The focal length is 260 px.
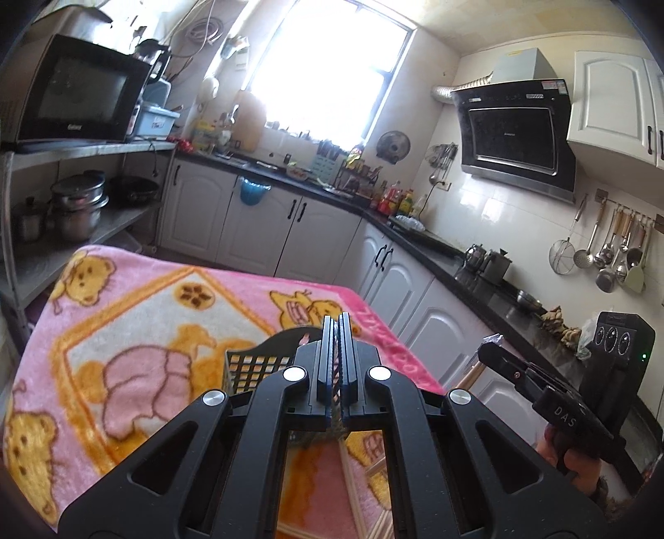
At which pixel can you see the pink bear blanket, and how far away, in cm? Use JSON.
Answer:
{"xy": [137, 332], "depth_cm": 31.7}

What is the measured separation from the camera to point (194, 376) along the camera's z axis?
1.009 feet

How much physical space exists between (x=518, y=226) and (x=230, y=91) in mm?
2162

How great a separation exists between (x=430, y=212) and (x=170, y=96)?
209.2cm

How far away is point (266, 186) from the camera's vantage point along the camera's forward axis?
1337 mm

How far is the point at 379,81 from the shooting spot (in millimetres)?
1848

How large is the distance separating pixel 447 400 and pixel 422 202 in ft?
6.31

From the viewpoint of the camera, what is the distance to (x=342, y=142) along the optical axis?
197.8 cm

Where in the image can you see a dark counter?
(436, 245)

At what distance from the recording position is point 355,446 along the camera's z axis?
304 millimetres

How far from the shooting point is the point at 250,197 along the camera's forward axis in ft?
4.47

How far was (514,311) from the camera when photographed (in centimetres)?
77.1

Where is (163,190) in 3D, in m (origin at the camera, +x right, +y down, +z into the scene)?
(-0.988, -0.434, 1.226)

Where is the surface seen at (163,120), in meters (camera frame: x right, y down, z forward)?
(-0.863, -0.741, 0.947)

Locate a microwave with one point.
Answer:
(79, 95)

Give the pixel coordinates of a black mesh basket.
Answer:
(253, 365)

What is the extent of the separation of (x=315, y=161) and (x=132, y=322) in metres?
1.85

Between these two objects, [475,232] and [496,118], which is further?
[475,232]

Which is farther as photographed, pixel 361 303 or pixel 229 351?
pixel 361 303

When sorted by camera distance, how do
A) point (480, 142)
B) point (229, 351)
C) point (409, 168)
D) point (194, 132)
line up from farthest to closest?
point (409, 168) > point (194, 132) > point (480, 142) > point (229, 351)

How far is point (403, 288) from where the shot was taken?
3.552ft
